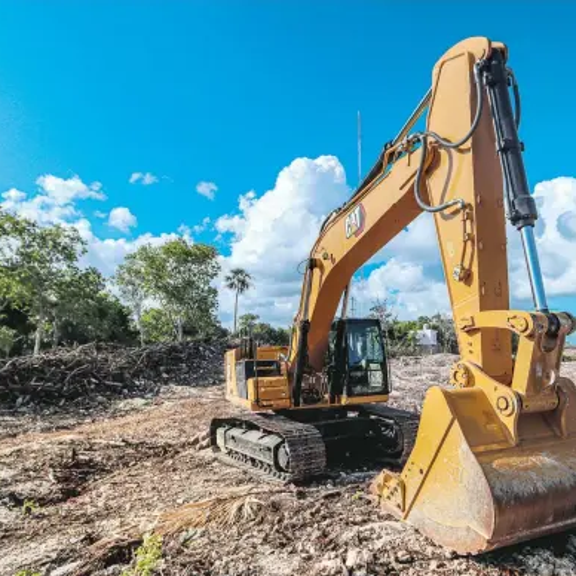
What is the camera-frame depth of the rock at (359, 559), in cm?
345.3
